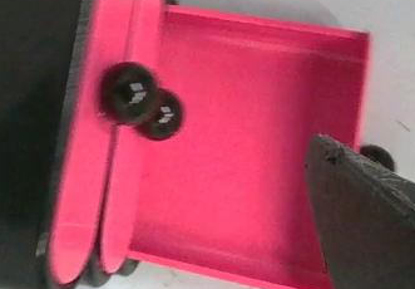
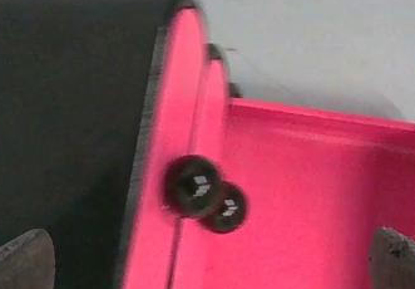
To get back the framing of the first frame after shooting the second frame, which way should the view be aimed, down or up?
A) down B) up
A)

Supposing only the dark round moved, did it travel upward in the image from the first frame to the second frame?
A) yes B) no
B)

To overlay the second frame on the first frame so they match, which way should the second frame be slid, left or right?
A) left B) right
A)

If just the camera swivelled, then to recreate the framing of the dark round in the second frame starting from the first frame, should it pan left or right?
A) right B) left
B)

